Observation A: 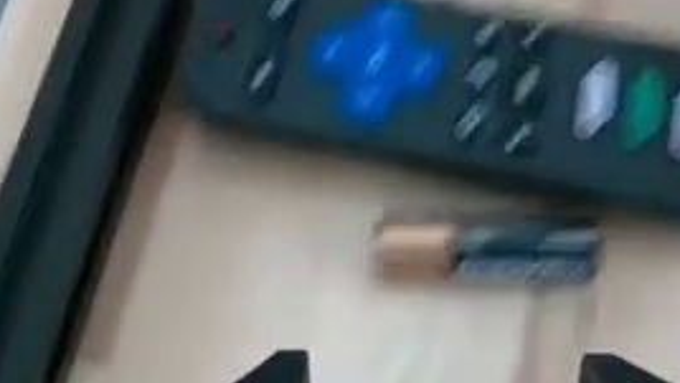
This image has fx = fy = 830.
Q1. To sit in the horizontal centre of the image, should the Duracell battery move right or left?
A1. Left

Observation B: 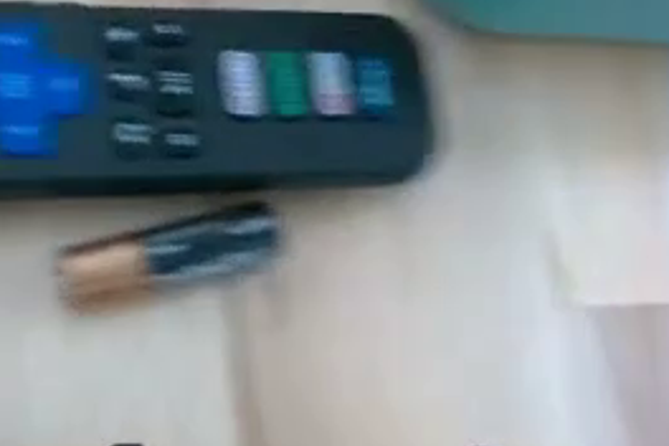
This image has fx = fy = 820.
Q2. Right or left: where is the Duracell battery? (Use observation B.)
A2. Left

